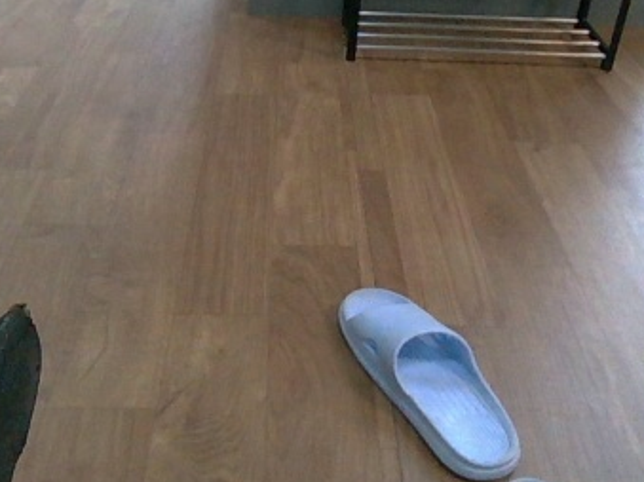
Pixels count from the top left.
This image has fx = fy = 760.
* **the surface at (135, 217) depth estimate:** 948 mm
* **closer: the surface at (312, 414) or the surface at (234, 92):** the surface at (312, 414)
* **closest to lens, the surface at (228, 477) or the surface at (481, 52):** the surface at (228, 477)
